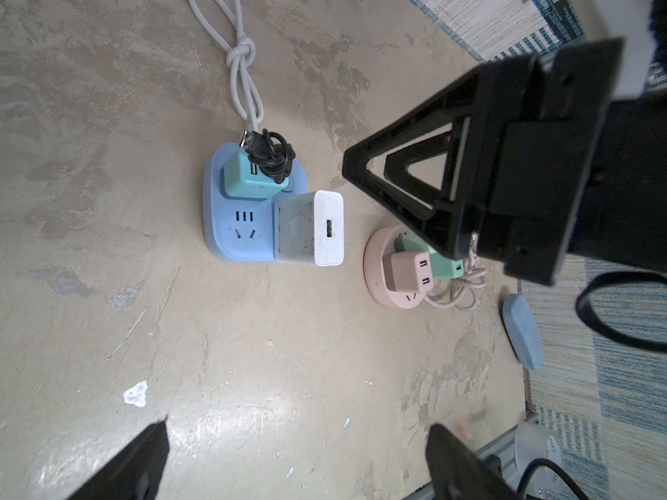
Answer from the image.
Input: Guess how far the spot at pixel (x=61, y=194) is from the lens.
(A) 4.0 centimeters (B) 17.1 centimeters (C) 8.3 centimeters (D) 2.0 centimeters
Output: B
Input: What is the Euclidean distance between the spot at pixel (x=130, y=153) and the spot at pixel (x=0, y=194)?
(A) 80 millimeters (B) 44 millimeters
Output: A
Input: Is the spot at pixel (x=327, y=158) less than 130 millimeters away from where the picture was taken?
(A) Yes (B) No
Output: B
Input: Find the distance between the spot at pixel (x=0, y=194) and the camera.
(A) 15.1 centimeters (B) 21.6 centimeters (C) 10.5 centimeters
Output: A
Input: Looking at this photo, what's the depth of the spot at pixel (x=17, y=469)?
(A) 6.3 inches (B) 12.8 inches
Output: A
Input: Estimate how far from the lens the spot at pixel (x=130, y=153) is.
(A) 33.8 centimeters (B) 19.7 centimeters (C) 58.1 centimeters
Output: B
